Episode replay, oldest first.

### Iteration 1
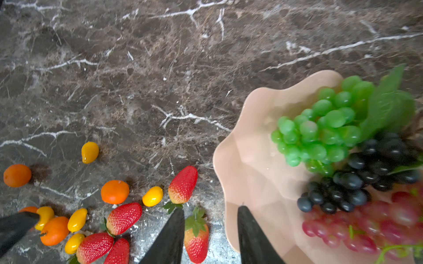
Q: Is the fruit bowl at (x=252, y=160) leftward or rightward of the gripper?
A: right

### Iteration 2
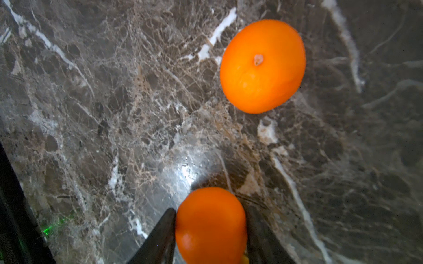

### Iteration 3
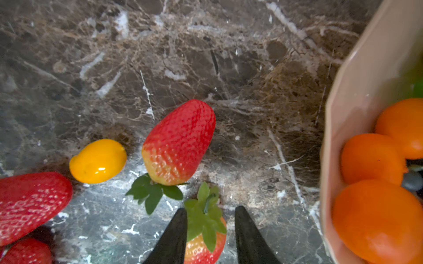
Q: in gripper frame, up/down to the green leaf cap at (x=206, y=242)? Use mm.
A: down by 30
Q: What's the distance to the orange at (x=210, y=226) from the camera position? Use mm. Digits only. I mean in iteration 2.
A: 75
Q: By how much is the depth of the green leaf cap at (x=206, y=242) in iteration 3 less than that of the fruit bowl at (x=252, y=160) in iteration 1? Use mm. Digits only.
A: 127

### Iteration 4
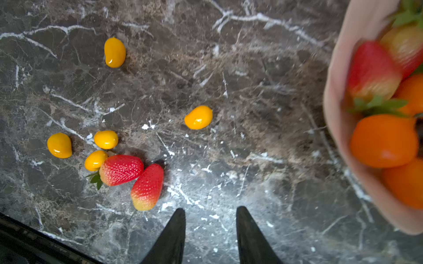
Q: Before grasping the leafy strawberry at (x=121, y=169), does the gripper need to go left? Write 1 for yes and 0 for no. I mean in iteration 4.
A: 1

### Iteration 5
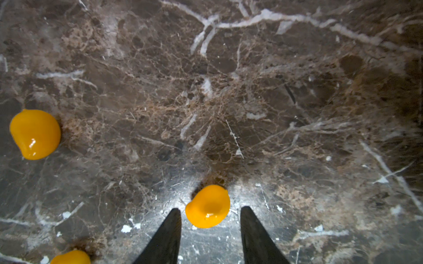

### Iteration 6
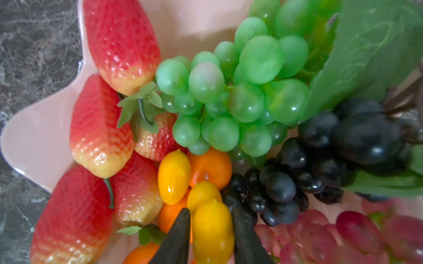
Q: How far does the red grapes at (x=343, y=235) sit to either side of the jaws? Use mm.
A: right by 75
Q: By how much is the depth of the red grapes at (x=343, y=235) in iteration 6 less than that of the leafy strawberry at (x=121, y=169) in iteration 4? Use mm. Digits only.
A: 121
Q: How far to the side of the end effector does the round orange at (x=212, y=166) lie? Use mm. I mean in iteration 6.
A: right by 3
